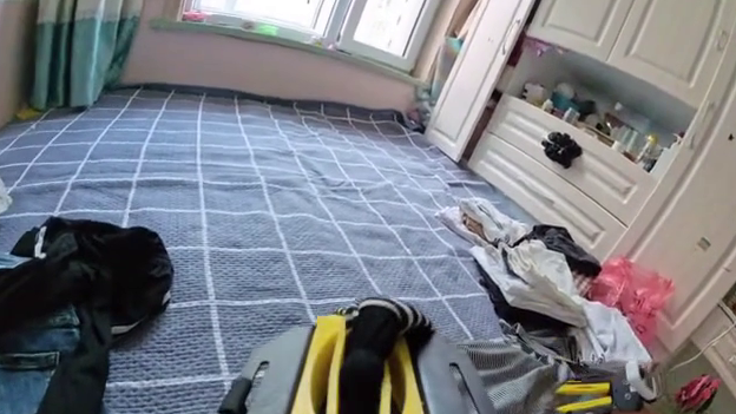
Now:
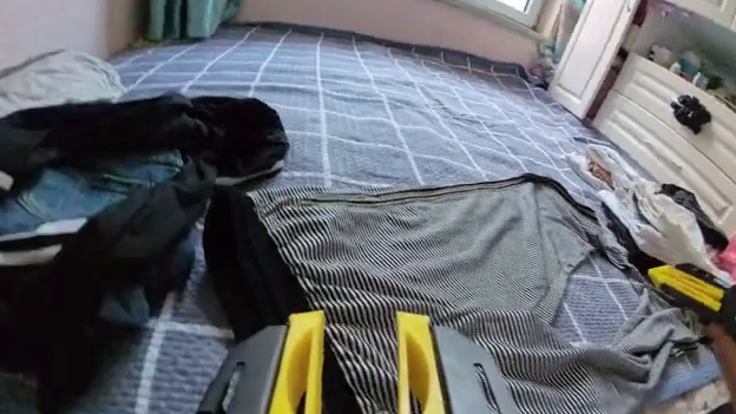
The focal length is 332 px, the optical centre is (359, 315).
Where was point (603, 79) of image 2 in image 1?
[477, 121]
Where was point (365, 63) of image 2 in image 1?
[246, 131]
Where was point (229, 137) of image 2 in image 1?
[116, 278]
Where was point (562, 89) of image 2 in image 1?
[438, 132]
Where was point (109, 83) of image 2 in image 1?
out of view
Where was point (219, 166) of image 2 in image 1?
[112, 312]
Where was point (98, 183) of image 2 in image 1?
[10, 364]
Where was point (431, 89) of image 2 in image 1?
[309, 156]
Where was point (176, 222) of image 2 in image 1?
[91, 402]
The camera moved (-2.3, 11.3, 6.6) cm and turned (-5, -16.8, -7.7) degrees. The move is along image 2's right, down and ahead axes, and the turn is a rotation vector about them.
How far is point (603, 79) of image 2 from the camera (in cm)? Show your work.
In image 1: (477, 121)
Lens distortion: too large to triangulate
Estimated depth ≈ 98.6 cm
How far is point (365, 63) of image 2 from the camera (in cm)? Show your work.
In image 1: (246, 131)
Lens distortion: too large to triangulate
Estimated depth ≈ 98.5 cm
